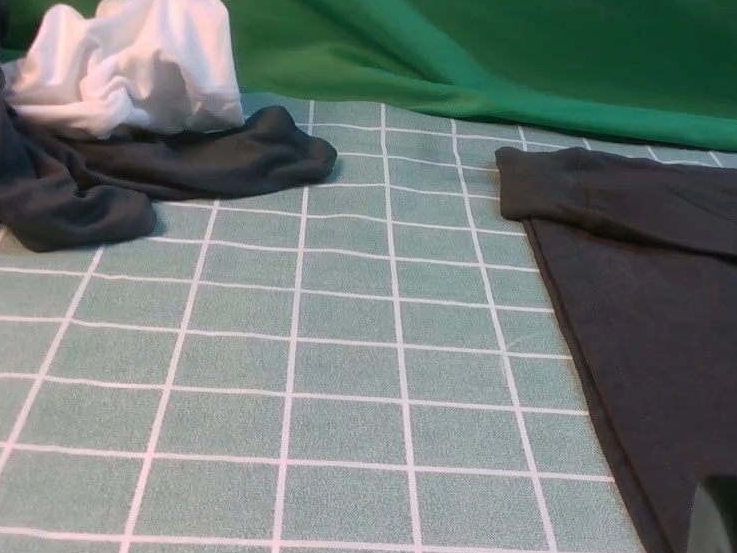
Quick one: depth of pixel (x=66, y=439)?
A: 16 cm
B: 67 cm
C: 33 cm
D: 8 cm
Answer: C: 33 cm
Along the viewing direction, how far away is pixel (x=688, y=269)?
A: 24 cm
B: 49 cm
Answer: B: 49 cm
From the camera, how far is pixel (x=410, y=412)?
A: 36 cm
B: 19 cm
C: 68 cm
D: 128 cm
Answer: A: 36 cm
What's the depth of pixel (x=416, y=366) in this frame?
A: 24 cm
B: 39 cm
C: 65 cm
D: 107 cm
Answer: B: 39 cm
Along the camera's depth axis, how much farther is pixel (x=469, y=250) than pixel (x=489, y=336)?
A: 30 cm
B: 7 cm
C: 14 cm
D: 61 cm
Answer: B: 7 cm
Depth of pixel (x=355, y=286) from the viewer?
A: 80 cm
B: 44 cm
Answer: B: 44 cm
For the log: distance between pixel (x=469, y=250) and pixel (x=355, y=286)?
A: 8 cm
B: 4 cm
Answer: A: 8 cm
